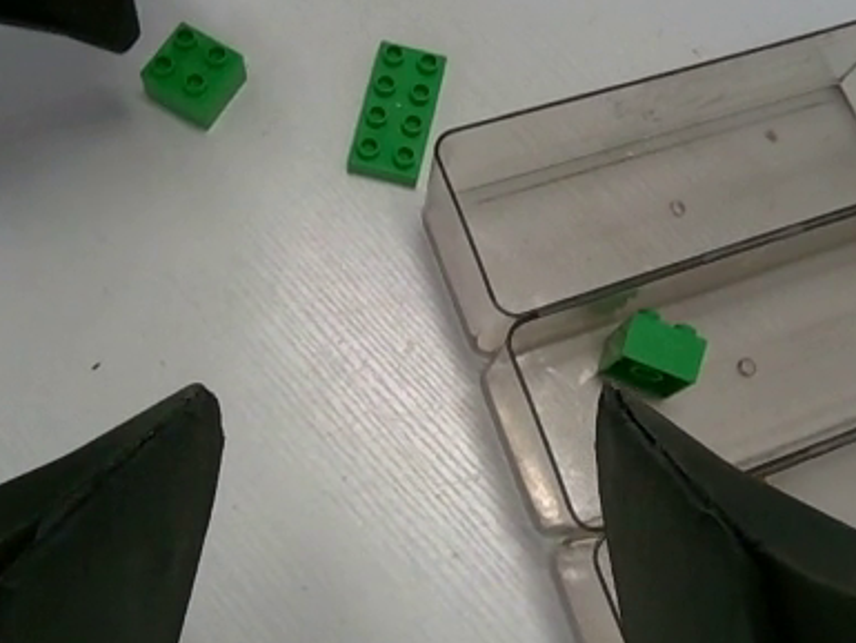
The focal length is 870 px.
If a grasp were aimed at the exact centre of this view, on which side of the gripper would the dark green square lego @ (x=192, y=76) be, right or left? left
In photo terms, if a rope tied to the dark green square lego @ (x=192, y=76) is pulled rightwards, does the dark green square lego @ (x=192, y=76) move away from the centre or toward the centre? toward the centre
